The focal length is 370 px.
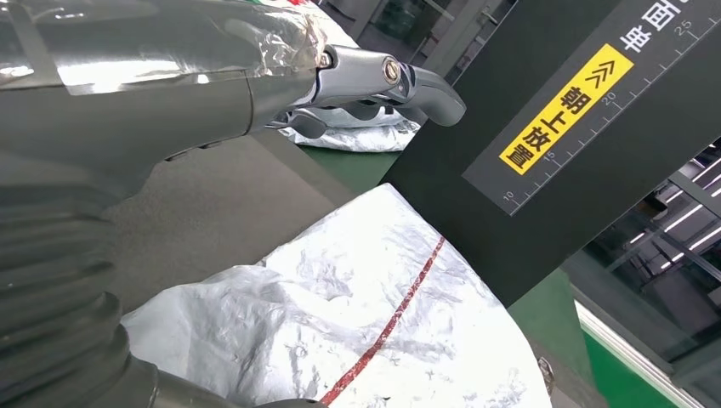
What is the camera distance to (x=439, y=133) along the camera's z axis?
0.888ft
